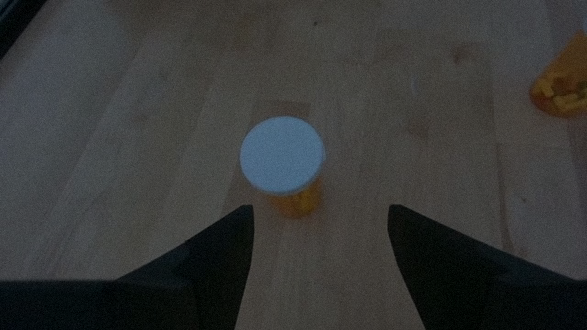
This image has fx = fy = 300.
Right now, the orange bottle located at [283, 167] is 5.0 cm from the gripper tips.
